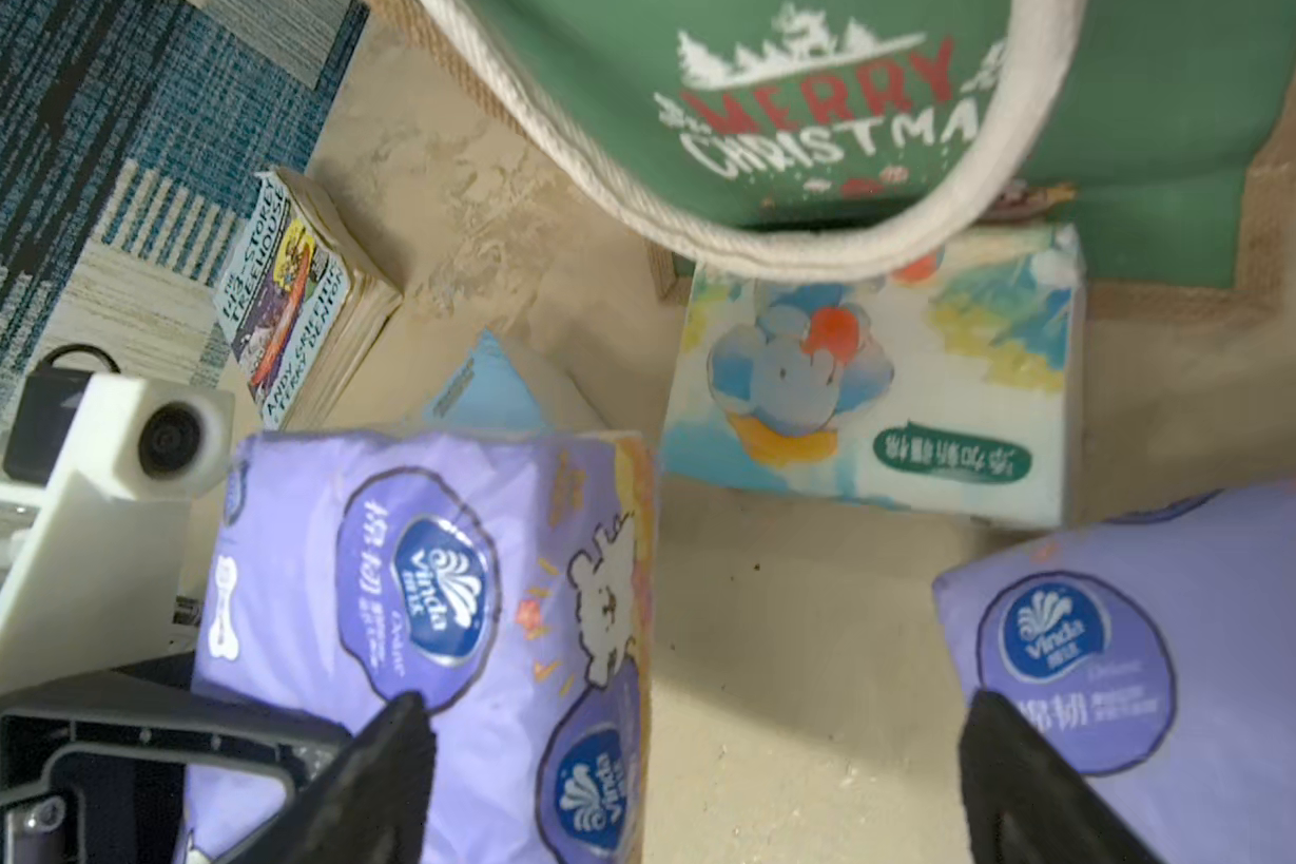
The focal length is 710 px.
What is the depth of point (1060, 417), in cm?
20.6
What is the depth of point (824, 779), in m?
0.259
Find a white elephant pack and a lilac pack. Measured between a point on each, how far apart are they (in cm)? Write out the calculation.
White elephant pack: at (894, 386), depth: about 23.1 cm
Lilac pack: at (438, 567), depth: about 13.4 cm
Gap in the image plane: about 11.6 cm
Depth gap = 23.1 - 13.4 = 9.7 cm
Distance = sqrt(gap in the image plane^2 + depth gap^2) = sqrt(11.6^2 + 9.7^2) = 15.1 cm
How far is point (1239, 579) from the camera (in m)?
0.174
